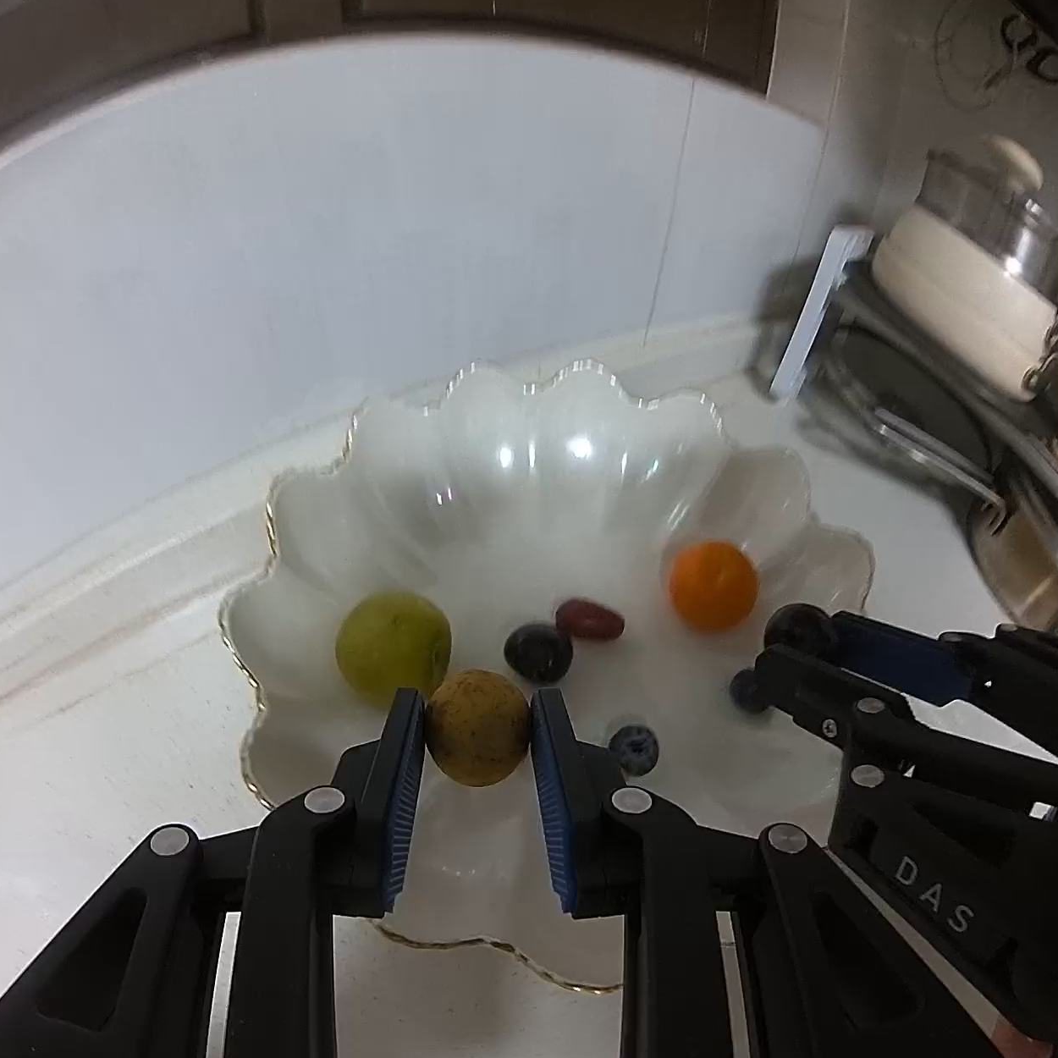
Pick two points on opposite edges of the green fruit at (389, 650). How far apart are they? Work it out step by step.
Real size ≈ 4.7 cm
Opposite edges: (335, 650), (450, 650)
Apparent size = 450 - 335 = 115 px
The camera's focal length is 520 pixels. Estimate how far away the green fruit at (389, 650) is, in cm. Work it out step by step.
Depth = focal length × real size / apparent size = 520 × 4.7 / 115 = 21.3 cm
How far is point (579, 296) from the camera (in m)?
0.275
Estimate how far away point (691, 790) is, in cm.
19.9
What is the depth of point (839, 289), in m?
0.266
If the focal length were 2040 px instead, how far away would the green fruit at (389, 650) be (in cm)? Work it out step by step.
Depth = focal length × real size / apparent size = 2040 × 4.7 / 115 = 83.4 cm
